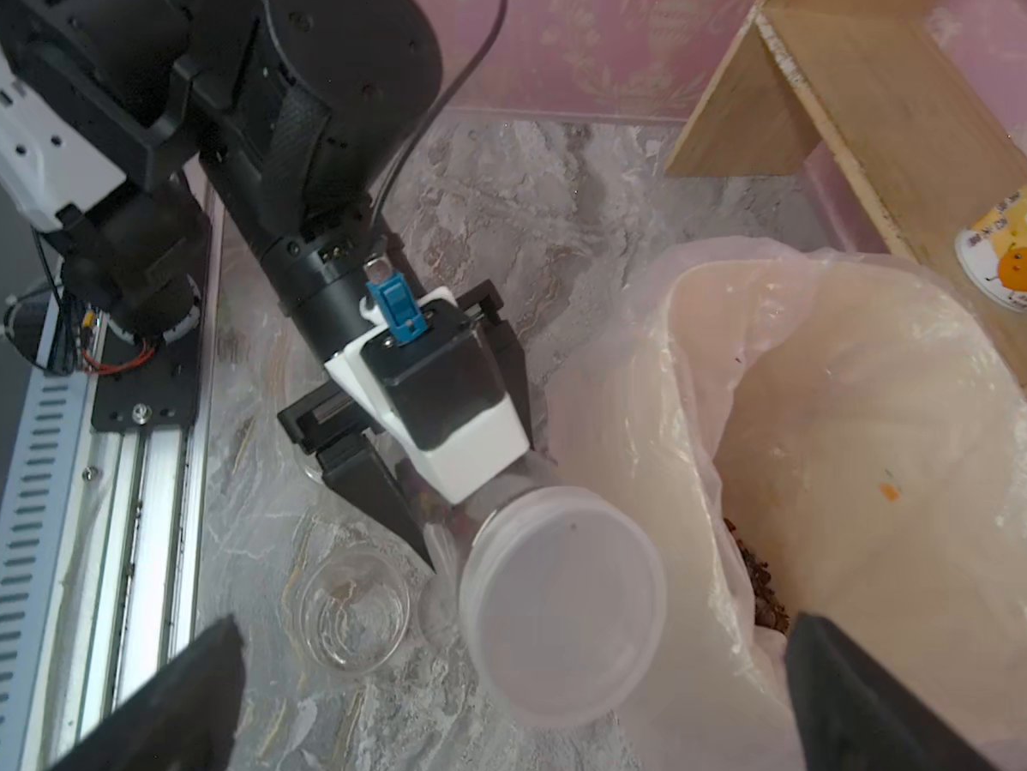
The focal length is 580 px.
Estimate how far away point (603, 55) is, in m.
0.738
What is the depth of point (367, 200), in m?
0.247
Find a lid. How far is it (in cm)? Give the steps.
Pixel: (564, 572)
Edges: (483, 683), (638, 527)
Size in the image = √((638 - 483)² + (683 - 527)²) = 220 px
Actual size ≈ 5.3 cm
Depth = focal length · actual size / size in the image = 580 · 5.3 / 220 = 14.0 cm
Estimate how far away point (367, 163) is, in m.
0.202
